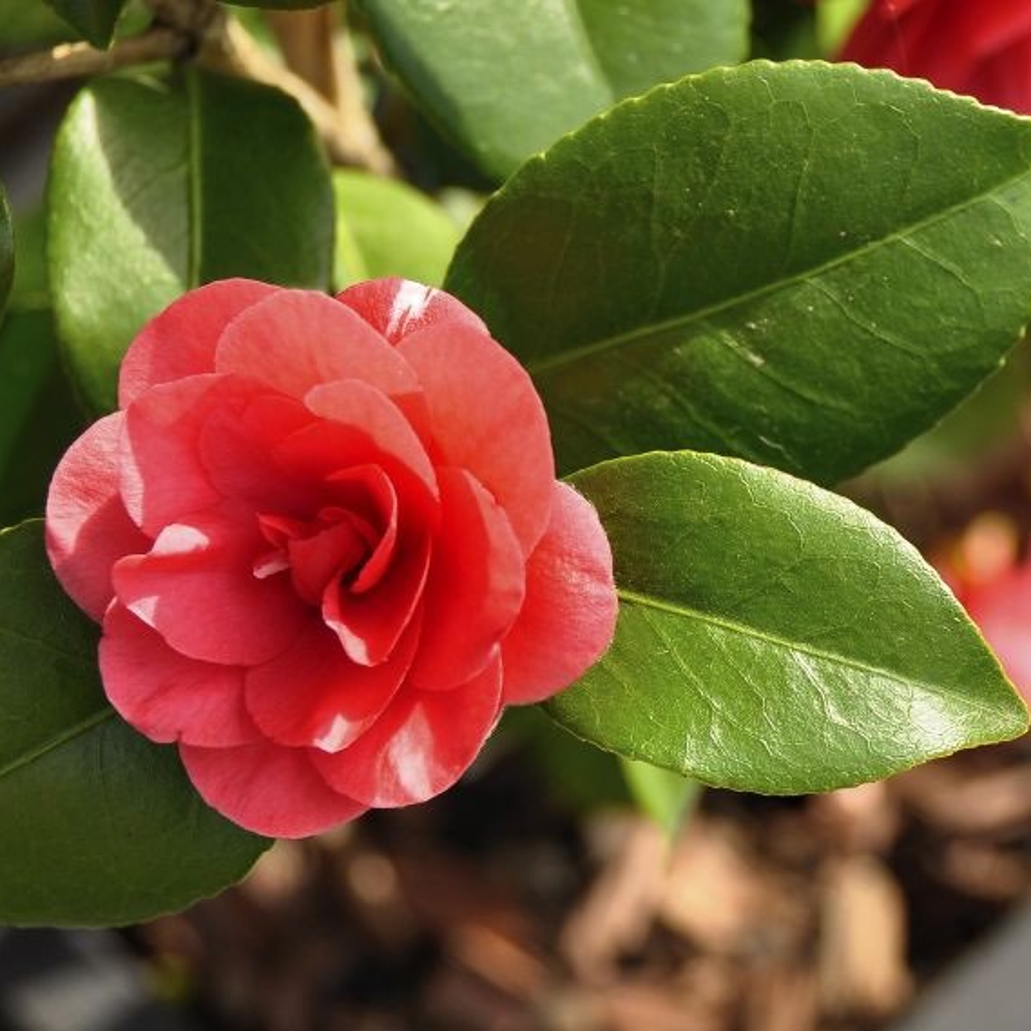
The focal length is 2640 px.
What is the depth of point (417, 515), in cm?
29.4
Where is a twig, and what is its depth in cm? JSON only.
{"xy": [71, 62], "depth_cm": 33.9}
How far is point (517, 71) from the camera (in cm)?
33.2
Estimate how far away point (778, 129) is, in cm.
31.2
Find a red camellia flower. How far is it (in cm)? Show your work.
Position in the image: (328, 546)
Opposite edges: (176, 301), (464, 769)
Span in the image = √((464 − 176)² + (769 − 301)²) = 550 px
Physical span ≈ 6.1 cm
Distance from the camera = focal length × physical span ÷ span in the image = 2640 × 6.1 ÷ 550 = 29.3 cm
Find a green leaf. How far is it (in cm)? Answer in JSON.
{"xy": [772, 263], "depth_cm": 31.8}
